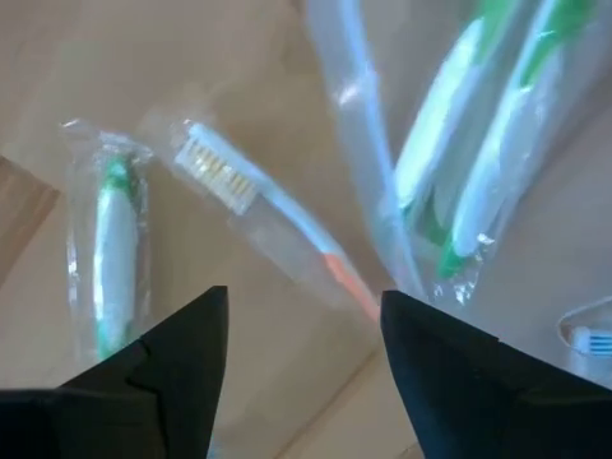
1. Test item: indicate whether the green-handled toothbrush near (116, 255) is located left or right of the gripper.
Left
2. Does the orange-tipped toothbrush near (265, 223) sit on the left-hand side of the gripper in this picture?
Yes
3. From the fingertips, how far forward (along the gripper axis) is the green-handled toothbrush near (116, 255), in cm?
Approximately 3.8 cm
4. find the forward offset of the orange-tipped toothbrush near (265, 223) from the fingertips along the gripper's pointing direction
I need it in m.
Approximately 0.048 m
